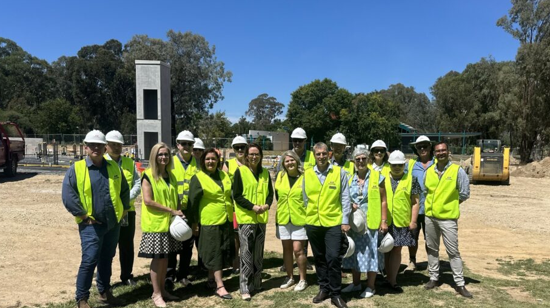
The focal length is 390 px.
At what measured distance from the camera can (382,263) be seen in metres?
4.82

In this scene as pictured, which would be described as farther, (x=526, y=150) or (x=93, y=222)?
(x=526, y=150)

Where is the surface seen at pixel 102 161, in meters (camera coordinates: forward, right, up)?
(3.99, -1.78, -0.07)

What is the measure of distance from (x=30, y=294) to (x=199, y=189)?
2560 millimetres

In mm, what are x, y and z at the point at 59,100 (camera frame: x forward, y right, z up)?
(51700, -28759, 7131)

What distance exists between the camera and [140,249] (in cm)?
426

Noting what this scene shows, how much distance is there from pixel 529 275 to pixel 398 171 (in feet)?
10.6

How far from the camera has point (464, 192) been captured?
15.9 ft

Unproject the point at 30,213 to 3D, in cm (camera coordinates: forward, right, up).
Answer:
(970, -615, -149)

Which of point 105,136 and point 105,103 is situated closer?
point 105,136

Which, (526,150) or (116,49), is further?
(116,49)

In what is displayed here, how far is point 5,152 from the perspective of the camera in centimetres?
1527

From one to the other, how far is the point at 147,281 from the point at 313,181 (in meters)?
2.74

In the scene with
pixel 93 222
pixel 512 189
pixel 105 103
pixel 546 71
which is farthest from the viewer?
pixel 105 103

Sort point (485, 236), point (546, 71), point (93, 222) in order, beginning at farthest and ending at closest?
point (546, 71) → point (485, 236) → point (93, 222)

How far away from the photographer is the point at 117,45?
208ft

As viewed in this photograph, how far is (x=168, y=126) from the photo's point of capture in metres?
31.1

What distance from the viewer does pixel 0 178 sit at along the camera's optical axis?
15.8m

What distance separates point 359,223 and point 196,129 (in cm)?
4791

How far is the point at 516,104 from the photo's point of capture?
32599mm

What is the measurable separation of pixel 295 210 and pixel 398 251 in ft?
4.67

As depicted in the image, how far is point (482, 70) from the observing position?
5351 cm

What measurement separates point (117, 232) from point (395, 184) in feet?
10.8
